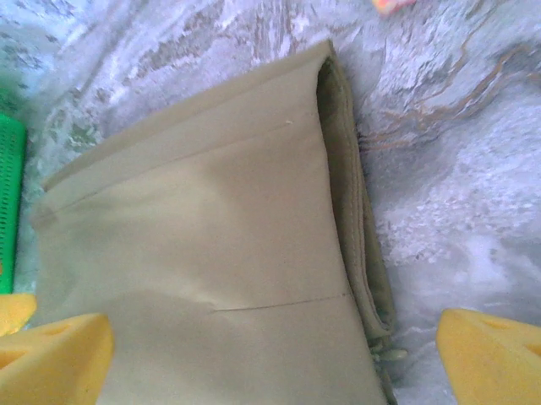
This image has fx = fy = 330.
The 3D distance between the spot at x=260, y=235 and the spot at x=479, y=116 comes to 11.1 centimeters.
The spot at x=520, y=94 sits 12.3 centimeters from the camera.
Between the spot at x=309, y=278 and the spot at x=237, y=197, the more distant from the lens is the spot at x=237, y=197.
